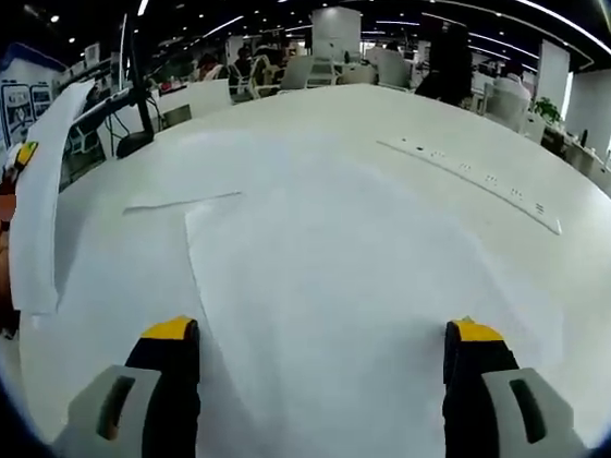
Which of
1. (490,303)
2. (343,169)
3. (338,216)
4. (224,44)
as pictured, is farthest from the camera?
(224,44)

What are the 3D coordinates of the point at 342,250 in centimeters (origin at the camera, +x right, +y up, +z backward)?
(2.5, -1.5, -15.6)

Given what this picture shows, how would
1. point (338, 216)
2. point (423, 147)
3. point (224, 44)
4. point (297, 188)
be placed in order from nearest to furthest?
point (338, 216) < point (297, 188) < point (423, 147) < point (224, 44)

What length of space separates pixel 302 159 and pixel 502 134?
56.0cm

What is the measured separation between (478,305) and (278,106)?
0.54 metres

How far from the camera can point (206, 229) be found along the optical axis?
7.05 inches

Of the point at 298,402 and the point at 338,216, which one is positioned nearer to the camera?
the point at 298,402

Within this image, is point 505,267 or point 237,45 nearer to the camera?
point 505,267

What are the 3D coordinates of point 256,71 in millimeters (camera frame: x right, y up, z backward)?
(-615, 1843, -2199)

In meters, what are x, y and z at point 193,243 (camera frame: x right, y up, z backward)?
(-0.090, -0.012, -0.167)

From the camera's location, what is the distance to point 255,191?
0.22 m

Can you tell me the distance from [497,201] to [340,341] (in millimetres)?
231

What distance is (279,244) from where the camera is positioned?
163 mm

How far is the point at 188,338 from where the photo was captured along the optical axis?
0.08m

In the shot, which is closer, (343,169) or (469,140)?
(343,169)

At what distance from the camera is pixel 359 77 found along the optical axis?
2.73m

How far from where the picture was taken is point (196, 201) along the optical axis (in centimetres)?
21.0

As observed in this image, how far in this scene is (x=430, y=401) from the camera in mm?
77

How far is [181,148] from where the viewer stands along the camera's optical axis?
0.33 metres

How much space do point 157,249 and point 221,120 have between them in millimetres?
369

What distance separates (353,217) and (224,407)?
160 mm

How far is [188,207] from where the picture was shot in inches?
8.01

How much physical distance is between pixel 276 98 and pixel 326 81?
110.60 inches
